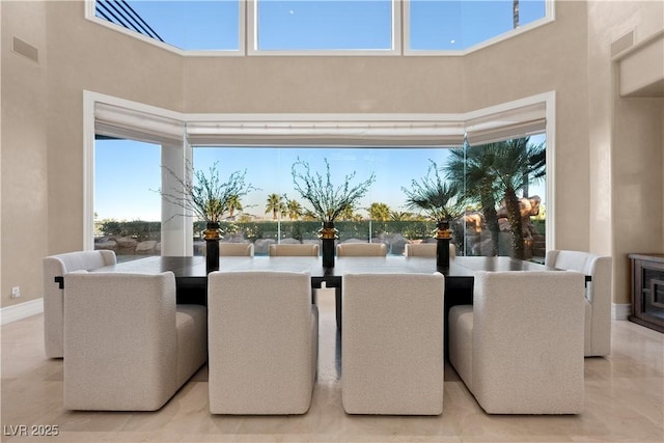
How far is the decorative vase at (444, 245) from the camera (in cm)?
318.0
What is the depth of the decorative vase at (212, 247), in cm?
307.0
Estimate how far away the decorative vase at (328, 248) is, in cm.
320.7
